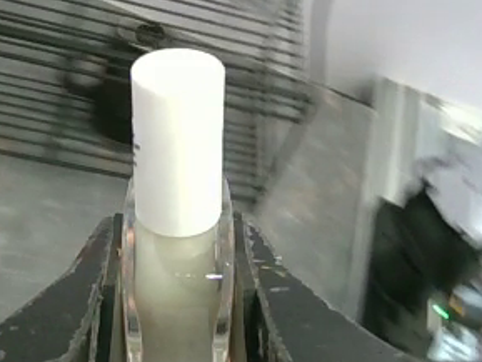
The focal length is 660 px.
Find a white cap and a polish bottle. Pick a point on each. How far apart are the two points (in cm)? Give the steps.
White cap: at (179, 84), depth ≈ 10.5 cm
Polish bottle: at (179, 214), depth ≈ 11.2 cm
Difference in the image plane ≈ 2.1 cm
Depth difference = 11.2 - 10.5 = 0.7 cm
Total distance = √(difference in the image plane² + depth difference²) = √(2.1² + 0.7²) = 2.2 cm
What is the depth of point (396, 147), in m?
0.783
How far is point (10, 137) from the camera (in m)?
0.650
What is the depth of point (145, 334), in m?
0.119
